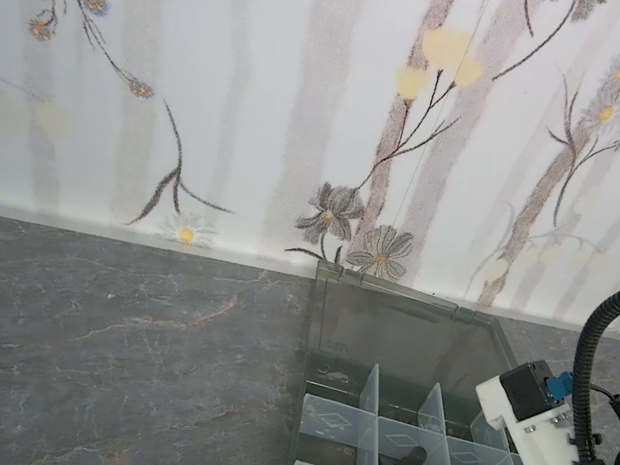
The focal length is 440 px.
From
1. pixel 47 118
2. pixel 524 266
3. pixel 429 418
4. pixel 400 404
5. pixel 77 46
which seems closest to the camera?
pixel 429 418

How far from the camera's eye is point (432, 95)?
560mm

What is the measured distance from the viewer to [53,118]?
0.552 m

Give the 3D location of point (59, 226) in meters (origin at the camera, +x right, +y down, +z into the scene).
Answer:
(-0.306, -0.003, 0.586)

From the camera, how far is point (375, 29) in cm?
51.7

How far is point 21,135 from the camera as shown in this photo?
558 millimetres

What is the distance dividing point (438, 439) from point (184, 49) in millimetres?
472

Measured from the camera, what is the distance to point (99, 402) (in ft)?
1.341

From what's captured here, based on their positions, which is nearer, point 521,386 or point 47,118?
point 521,386

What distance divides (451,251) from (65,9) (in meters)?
0.563

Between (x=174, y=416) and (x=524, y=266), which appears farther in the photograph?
(x=524, y=266)

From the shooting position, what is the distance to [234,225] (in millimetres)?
639

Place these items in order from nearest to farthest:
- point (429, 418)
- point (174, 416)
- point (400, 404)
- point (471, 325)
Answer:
point (174, 416) < point (429, 418) < point (400, 404) < point (471, 325)

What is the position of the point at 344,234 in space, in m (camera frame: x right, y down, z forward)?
(0.057, 0.005, 0.656)

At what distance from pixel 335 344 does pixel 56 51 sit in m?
0.427

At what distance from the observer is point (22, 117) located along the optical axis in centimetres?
54.8

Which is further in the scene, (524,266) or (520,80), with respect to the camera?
(524,266)

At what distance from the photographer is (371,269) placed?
69.1cm

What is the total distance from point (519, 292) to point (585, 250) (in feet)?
0.411

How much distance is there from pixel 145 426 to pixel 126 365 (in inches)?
2.71

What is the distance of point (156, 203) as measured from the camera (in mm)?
613

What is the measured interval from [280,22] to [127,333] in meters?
0.355

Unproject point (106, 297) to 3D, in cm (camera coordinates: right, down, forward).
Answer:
(-22.0, 7.0, 50.7)
